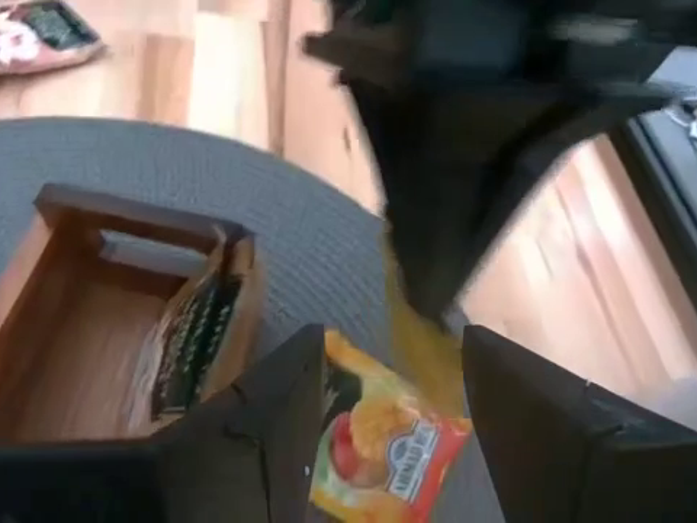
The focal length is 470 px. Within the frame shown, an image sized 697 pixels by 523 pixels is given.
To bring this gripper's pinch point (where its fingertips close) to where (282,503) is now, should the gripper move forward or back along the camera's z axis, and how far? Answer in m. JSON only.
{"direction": "back", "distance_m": 0.043}

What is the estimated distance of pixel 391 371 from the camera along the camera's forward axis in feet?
0.690

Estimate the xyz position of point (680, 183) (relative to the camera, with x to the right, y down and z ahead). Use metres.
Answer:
(0.221, -0.052, 0.308)

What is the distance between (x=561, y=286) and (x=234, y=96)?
8.63 inches

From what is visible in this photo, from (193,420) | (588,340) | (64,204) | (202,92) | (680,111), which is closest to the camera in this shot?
(193,420)

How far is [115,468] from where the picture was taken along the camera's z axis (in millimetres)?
34

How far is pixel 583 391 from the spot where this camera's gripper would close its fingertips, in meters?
0.044

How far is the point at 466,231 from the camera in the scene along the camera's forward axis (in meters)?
0.119

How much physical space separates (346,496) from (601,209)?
244 millimetres

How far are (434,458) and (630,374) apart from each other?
128 millimetres

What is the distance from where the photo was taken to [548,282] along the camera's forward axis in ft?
0.860

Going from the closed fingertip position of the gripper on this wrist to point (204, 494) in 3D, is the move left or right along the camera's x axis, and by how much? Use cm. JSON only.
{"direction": "left", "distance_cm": 2.4}

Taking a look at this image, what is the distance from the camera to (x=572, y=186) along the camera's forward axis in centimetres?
30.9

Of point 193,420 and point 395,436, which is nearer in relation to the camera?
point 193,420

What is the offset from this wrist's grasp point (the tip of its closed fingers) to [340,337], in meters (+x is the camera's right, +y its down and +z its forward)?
(-0.016, 0.015, 0.104)

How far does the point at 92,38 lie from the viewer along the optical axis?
27.5 centimetres

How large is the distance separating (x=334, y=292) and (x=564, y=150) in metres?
0.137

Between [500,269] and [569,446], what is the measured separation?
0.203 m

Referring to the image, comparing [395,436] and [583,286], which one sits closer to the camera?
[395,436]

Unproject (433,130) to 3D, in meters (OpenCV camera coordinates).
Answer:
(0.018, -0.027, 0.098)

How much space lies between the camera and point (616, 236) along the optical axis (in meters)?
0.295

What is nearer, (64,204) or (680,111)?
(64,204)

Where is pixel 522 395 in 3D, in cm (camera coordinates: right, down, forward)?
(2.9, 2.2, 7.8)

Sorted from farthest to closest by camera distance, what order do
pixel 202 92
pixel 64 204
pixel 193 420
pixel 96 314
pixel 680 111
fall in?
1. pixel 680 111
2. pixel 202 92
3. pixel 96 314
4. pixel 64 204
5. pixel 193 420

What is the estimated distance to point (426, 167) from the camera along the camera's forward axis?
0.109 m

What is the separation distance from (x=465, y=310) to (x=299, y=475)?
177 mm

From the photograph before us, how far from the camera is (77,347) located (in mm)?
180
